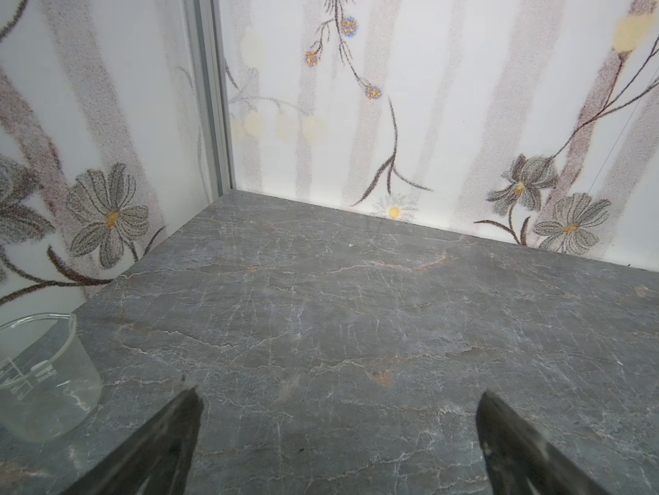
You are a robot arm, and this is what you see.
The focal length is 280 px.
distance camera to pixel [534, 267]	37.0 cm
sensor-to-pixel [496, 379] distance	23.1 cm
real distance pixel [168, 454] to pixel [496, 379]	24.5 cm
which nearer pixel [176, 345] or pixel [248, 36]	Pixel [176, 345]
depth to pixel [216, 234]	36.8 cm
